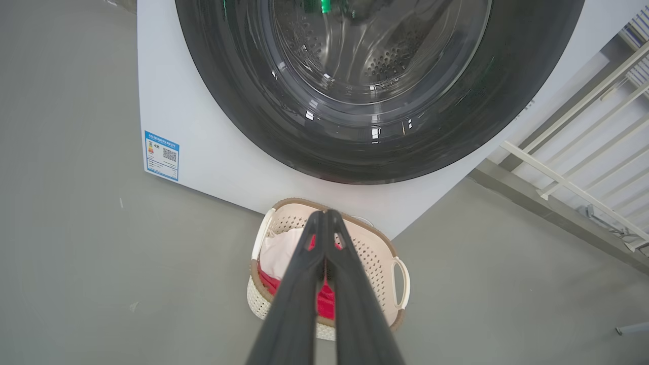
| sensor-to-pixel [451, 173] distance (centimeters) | 47.5 |
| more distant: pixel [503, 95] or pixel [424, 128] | pixel [424, 128] |
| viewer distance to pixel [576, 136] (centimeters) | 129.1 |
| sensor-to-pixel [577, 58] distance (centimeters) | 32.7 |
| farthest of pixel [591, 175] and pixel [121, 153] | pixel [591, 175] |
